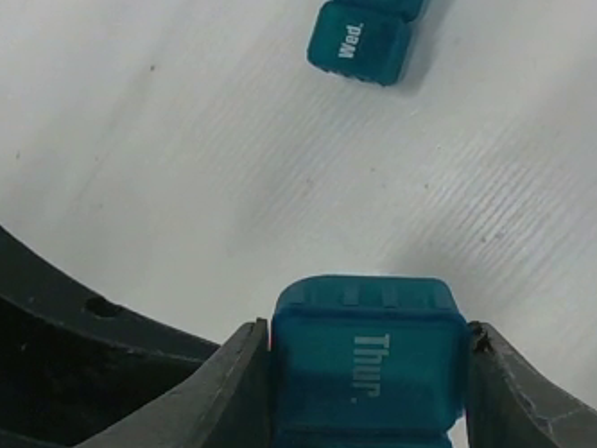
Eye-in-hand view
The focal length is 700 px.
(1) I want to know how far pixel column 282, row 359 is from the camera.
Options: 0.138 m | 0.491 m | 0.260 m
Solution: 0.138 m
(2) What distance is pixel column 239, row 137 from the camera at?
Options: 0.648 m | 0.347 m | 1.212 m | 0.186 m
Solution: 0.347 m
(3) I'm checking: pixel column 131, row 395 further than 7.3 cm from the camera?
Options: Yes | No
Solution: Yes
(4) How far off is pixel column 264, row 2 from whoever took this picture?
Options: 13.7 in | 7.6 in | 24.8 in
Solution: 13.7 in
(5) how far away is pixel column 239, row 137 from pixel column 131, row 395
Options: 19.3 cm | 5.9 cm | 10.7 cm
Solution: 19.3 cm
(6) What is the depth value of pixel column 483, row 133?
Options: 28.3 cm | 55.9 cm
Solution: 28.3 cm
